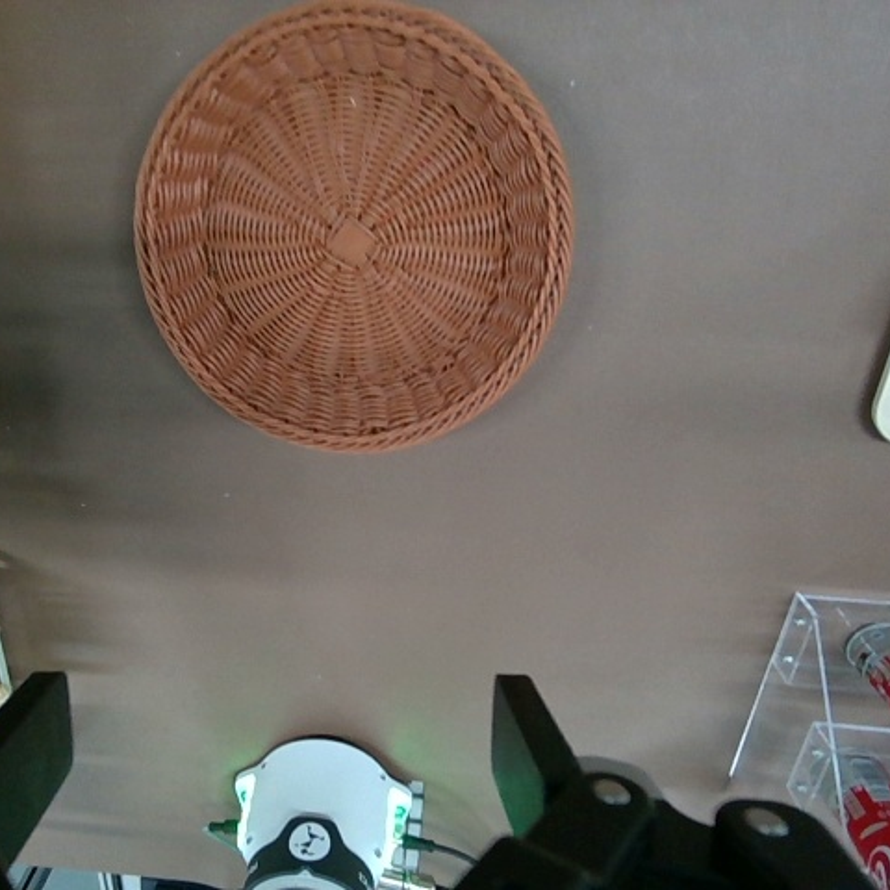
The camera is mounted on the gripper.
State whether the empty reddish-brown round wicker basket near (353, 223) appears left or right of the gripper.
Right
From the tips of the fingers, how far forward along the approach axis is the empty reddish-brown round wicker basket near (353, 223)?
0.381 m
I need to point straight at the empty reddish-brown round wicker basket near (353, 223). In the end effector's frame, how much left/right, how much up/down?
Right: 0.023 m, up: 0.157 m
